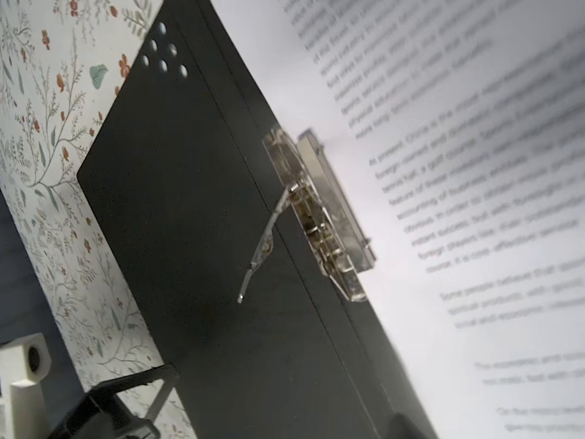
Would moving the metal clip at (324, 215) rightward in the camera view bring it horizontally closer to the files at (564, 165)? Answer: yes
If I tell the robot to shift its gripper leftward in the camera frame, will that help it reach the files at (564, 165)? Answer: no
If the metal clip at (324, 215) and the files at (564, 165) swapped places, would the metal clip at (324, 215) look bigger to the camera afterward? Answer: yes
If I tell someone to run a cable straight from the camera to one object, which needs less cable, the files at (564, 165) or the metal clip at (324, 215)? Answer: the files
